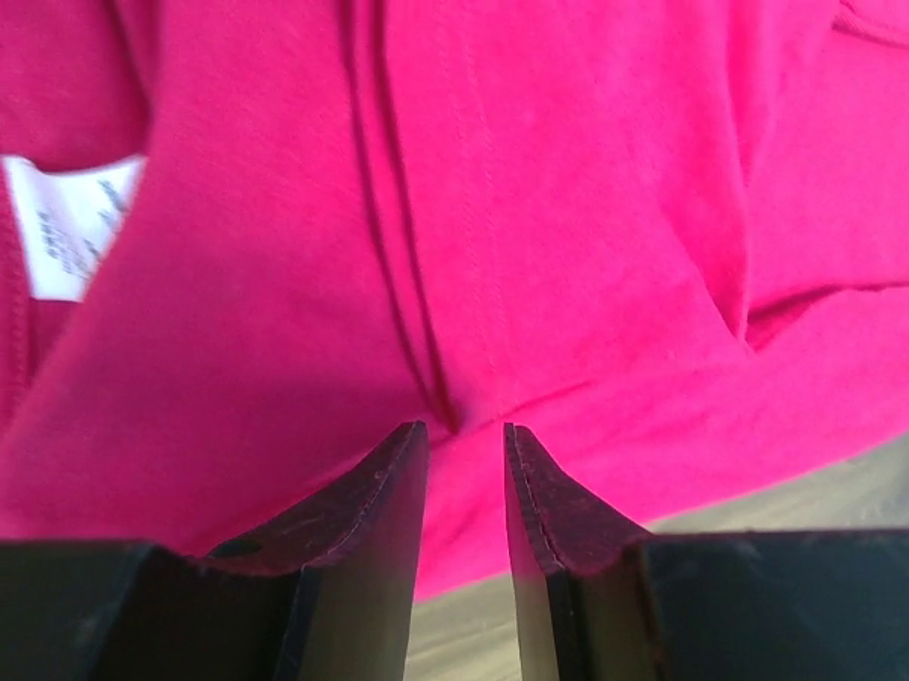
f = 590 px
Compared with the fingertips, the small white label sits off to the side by 0.068 metres to the left.
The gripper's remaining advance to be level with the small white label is 0.006 metres.
